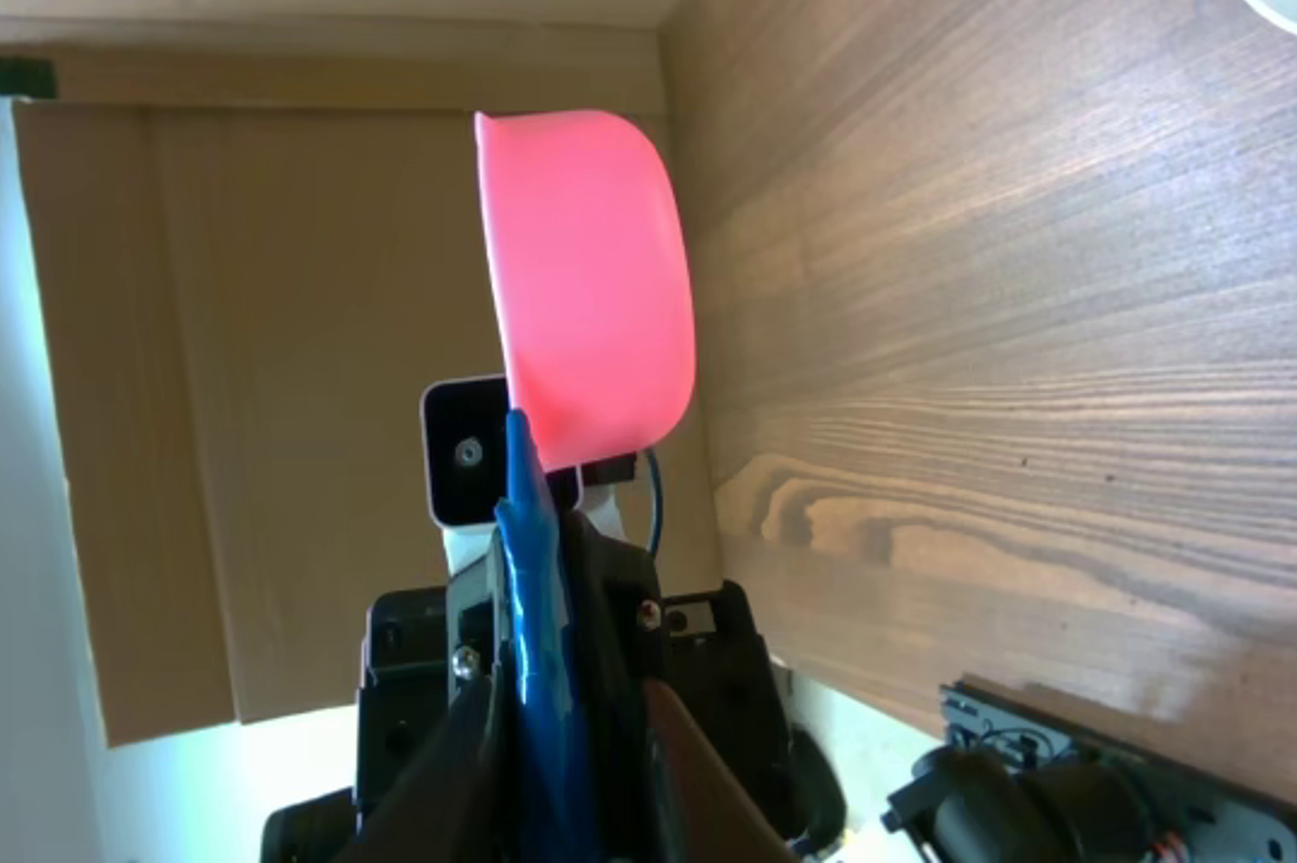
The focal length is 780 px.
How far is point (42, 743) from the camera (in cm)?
174.6
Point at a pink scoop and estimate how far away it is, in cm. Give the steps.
Location: (582, 222)
Opposite edges: (565, 113), (616, 454)
Span in pixels = √((616 − 565)² + (454 − 113)²) = 345 px
Real span ≈ 6.2 cm
Depth = focal length × real span / span in pixels = 780 × 6.2 / 345 = 14.0 cm
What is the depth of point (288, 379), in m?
0.892
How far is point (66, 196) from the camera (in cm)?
83.1
